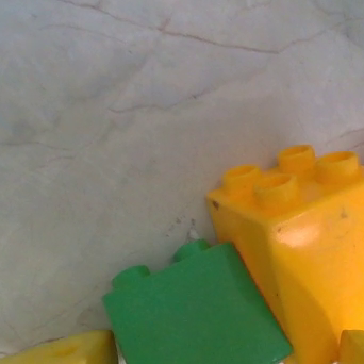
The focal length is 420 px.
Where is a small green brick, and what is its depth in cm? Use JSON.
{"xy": [192, 337], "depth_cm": 8.8}
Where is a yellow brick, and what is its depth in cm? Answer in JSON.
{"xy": [315, 257], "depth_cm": 8.6}
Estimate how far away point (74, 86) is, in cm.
9.0
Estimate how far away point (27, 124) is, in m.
0.088
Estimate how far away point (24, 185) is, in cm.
9.0
